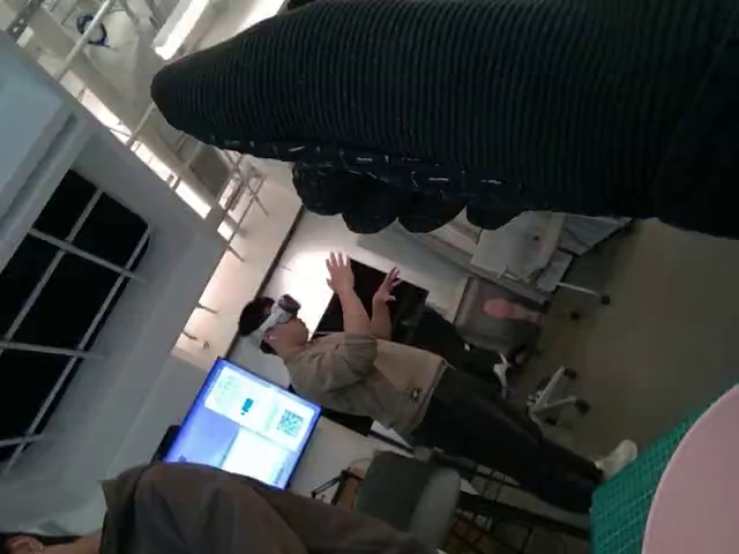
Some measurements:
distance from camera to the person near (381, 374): 137.6 cm
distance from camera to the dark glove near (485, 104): 6.9 cm
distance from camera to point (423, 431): 138.3 cm
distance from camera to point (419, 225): 13.2 cm
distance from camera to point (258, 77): 8.2 cm
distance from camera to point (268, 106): 8.3 cm
